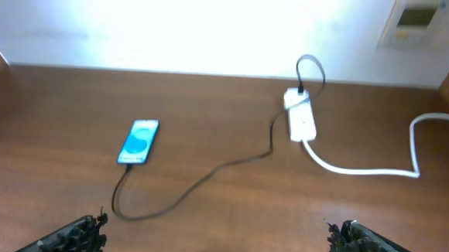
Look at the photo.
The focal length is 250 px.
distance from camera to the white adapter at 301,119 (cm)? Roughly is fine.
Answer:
69
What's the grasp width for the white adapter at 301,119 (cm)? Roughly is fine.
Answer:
7
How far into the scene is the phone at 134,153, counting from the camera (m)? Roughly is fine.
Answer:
0.65
